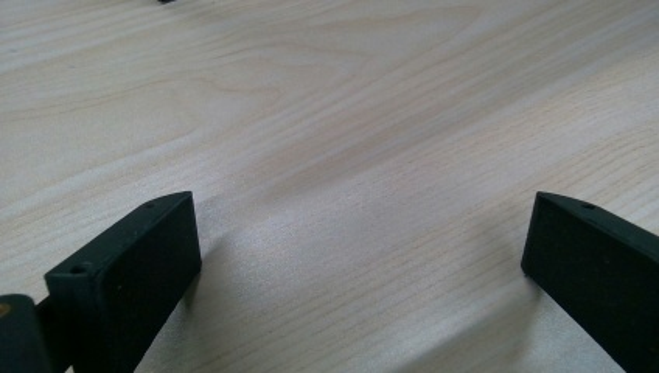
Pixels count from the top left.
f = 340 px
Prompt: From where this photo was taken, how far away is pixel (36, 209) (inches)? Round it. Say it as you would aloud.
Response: Six inches

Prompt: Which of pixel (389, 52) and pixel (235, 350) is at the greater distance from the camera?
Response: Pixel (389, 52)

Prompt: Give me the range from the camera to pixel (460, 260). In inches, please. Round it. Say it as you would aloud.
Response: Five inches

